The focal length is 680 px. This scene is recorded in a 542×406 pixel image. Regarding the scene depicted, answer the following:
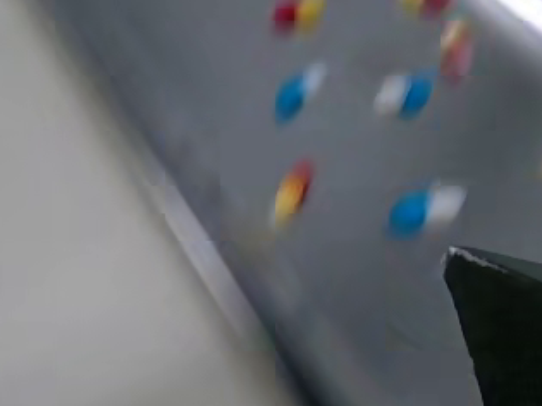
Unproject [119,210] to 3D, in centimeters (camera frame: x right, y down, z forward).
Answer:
(-5.0, 0.3, 21.4)

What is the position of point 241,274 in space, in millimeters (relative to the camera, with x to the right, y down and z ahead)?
(-9, 20, 189)

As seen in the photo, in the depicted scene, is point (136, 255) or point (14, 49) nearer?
point (136, 255)

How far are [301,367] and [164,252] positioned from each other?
0.190ft

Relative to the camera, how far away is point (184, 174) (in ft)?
0.684

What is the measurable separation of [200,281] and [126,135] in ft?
0.205

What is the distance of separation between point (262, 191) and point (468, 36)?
117mm

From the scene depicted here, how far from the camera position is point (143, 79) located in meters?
0.240

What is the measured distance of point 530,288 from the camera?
0.085 metres

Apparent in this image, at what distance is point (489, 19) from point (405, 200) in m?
0.104

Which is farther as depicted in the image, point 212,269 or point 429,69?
point 429,69

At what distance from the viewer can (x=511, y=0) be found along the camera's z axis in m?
0.298

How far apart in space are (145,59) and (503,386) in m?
0.198

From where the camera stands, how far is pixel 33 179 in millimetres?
218

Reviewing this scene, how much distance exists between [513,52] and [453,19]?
27 millimetres

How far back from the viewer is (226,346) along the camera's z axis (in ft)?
0.639

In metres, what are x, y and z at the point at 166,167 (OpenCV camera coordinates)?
(-0.033, -0.011, 0.206)

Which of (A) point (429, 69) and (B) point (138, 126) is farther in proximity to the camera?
(A) point (429, 69)

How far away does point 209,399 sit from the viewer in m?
0.185

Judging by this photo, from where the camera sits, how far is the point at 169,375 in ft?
0.615

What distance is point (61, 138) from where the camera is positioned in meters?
0.227
